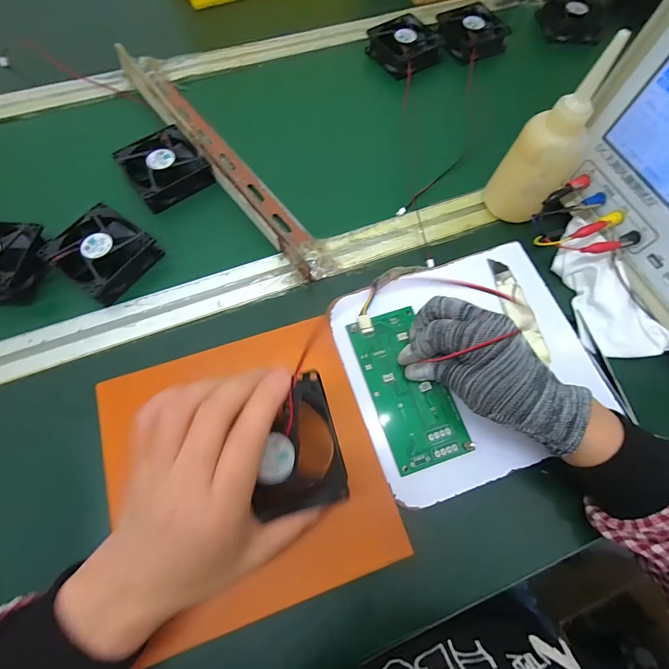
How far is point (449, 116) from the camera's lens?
1.643 ft

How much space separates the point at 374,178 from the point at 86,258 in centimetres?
39.5

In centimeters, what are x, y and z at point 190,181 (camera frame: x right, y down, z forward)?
(-15.8, -16.8, 39.3)

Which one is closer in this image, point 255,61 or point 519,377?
point 519,377

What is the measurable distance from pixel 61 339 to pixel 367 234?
0.315m

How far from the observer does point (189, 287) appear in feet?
1.172

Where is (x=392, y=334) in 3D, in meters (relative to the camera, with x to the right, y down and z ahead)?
(0.052, 0.000, 0.324)

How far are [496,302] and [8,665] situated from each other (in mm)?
409

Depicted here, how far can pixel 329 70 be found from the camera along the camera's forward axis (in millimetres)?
506

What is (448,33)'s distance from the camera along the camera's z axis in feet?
1.629

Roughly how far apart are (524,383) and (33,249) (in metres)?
0.453

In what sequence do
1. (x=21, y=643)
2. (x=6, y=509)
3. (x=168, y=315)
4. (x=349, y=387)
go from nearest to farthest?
(x=21, y=643) < (x=349, y=387) < (x=168, y=315) < (x=6, y=509)

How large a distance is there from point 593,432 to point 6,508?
0.630 meters

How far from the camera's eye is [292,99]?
0.512m

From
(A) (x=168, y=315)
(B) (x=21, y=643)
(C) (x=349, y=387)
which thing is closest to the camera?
(B) (x=21, y=643)

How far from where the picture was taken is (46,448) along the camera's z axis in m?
0.504

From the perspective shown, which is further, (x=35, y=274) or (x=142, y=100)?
(x=142, y=100)

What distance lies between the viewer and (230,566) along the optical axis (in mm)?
194

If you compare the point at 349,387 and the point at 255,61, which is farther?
the point at 255,61

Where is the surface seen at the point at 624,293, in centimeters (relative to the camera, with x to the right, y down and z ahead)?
(27.9, -4.0, 34.4)

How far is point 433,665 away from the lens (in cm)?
21.5

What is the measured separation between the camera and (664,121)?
28.9 cm

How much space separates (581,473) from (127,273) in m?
0.436
